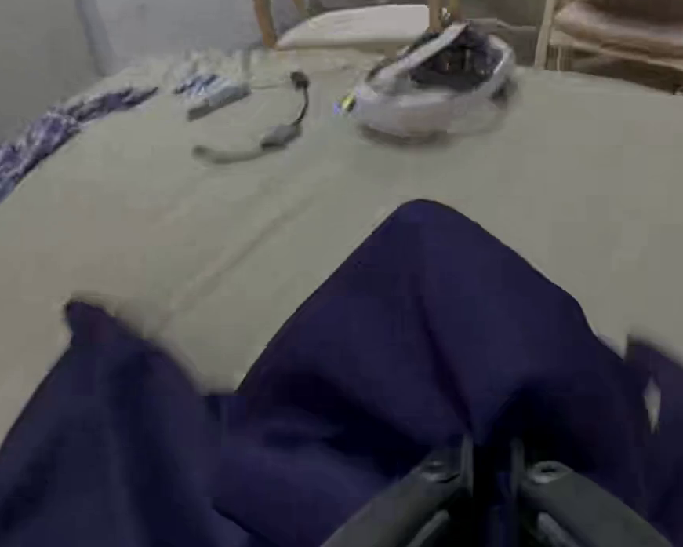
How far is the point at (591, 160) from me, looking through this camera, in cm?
47.6
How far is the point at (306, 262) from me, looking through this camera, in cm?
44.7
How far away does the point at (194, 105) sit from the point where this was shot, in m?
0.804
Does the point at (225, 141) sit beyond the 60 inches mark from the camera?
No.
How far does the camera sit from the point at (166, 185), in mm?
631
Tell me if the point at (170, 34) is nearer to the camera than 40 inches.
No.
